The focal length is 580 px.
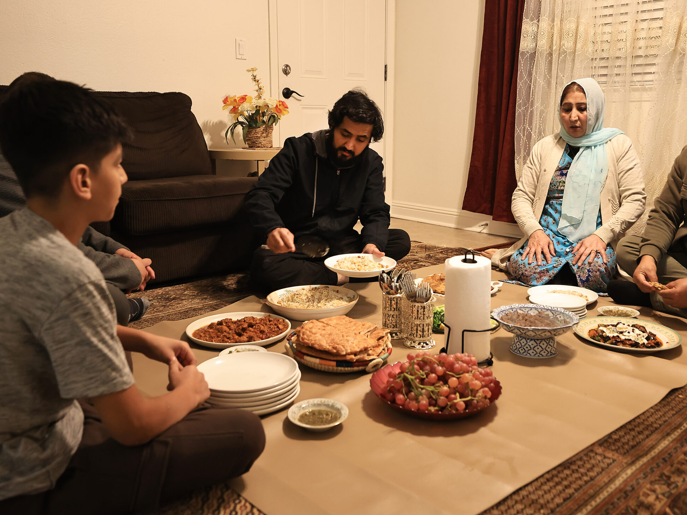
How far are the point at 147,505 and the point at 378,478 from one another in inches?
19.9

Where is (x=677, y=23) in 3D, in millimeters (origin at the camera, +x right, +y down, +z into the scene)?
(2102, -1474, 3539)

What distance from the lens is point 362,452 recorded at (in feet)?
4.78

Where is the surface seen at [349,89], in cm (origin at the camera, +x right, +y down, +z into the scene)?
(6, -159, 549)

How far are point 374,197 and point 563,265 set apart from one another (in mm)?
1052

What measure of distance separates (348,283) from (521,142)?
2.31 m

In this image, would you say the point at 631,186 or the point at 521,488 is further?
the point at 631,186

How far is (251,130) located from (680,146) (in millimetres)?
2926

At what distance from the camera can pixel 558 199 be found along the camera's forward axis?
10.4 feet

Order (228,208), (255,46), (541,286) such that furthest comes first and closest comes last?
(255,46) → (228,208) → (541,286)

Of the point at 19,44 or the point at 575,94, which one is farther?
the point at 19,44

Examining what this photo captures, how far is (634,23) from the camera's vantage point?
3.75 m

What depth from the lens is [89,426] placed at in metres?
1.27

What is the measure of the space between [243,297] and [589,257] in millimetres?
1742

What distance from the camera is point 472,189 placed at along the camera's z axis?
16.5 ft

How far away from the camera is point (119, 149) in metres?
1.12

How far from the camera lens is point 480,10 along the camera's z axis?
15.8 feet

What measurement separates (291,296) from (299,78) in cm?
309

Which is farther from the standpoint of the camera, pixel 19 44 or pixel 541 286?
pixel 19 44

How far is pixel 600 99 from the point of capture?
3.05 meters

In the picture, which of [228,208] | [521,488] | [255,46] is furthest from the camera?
[255,46]

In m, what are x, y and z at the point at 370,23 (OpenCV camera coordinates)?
(0.26, -2.19, 5.44)

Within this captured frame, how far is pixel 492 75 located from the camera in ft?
15.5
